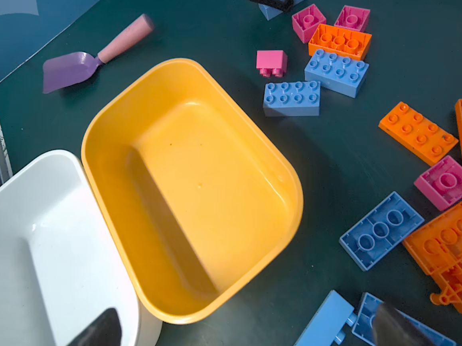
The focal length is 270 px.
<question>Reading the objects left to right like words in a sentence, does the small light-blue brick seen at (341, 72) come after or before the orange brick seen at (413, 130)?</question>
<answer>Before.</answer>
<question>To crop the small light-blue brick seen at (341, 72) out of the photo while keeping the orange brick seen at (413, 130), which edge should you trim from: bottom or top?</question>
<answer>Top.</answer>
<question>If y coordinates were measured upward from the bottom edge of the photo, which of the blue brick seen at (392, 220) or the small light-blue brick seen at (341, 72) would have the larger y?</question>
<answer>The small light-blue brick.</answer>
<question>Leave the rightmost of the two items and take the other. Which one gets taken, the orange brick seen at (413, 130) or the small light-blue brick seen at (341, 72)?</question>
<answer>The small light-blue brick.</answer>
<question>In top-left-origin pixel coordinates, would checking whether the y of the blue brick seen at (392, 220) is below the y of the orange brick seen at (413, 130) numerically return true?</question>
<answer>No.</answer>
